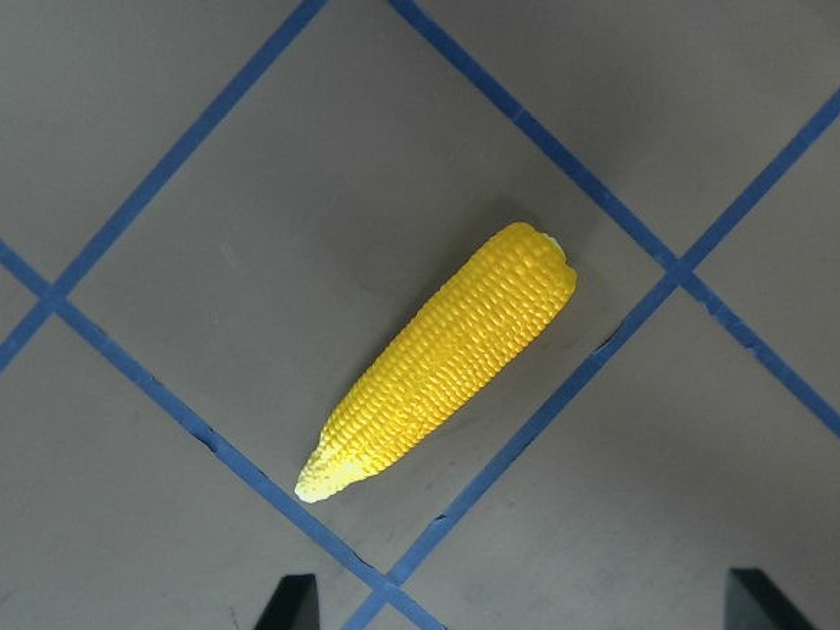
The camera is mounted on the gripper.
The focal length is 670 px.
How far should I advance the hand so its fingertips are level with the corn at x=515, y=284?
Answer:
16.4 cm ahead.
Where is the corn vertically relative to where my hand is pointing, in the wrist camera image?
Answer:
Roughly 7.1 cm up.
